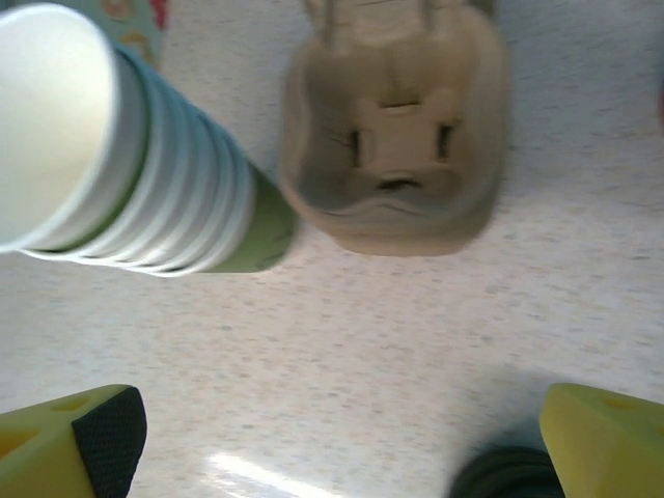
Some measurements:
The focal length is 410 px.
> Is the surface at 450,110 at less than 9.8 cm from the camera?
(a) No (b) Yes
a
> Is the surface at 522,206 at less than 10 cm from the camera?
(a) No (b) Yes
a
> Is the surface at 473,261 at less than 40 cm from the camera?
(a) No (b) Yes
b
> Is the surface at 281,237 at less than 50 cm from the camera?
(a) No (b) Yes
b
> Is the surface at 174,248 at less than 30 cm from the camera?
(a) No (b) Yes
b
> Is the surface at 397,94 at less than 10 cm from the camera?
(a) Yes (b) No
b
